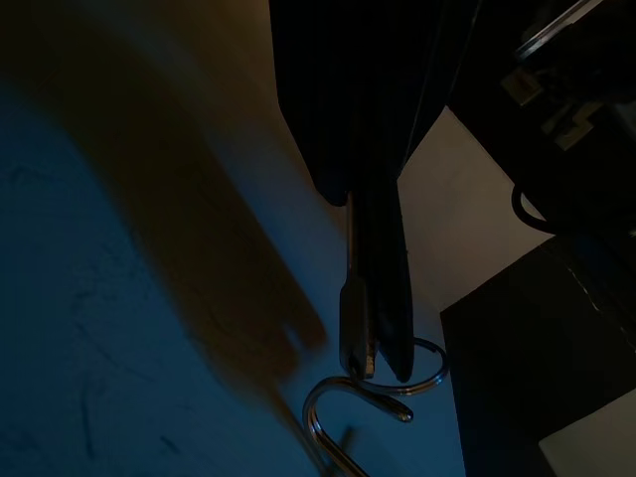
> Give me the depth of the point at (386, 319).
0.070 m
> Give me the depth of the point at (356, 321).
0.073 m
> Give me the depth of the point at (313, 439).
0.077 m
> Give me the depth of the point at (93, 442).
0.072 m
> Give me the depth of the point at (381, 303).
0.070 m
> Give me the depth of the point at (359, 290).
0.072 m
